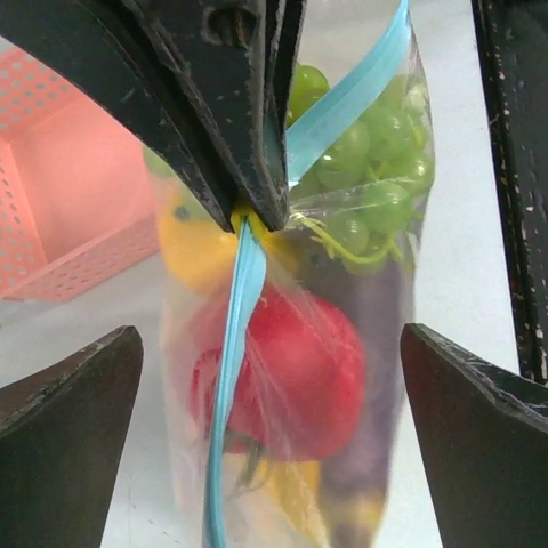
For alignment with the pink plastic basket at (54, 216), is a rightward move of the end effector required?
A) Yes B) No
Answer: B
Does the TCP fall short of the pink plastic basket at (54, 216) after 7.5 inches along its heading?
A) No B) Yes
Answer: B
